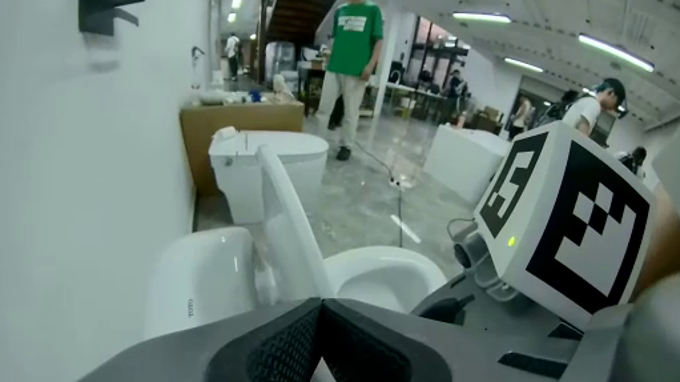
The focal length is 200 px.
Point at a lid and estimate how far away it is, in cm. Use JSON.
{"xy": [292, 147], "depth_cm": 109.5}
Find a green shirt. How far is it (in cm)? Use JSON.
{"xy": [357, 25], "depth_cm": 151.4}
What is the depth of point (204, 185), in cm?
130.3
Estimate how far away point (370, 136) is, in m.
2.96
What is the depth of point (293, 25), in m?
3.79
